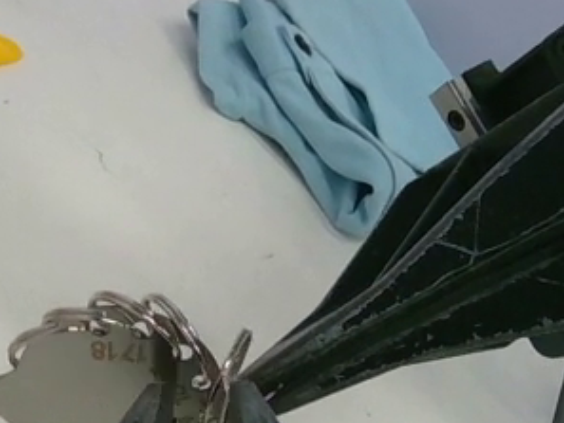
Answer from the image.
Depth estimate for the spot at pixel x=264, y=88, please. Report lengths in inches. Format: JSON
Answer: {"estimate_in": 21.1}
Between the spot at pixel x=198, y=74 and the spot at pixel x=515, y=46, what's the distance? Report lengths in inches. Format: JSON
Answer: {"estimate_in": 12.4}
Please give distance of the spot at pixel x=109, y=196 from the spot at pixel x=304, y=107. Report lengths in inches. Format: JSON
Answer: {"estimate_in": 7.1}
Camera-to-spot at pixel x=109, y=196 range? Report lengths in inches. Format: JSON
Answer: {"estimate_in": 15.3}
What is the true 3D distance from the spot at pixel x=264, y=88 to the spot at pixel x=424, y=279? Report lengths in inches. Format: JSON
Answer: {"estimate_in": 15.7}
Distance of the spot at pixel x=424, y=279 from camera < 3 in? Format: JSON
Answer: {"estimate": false}
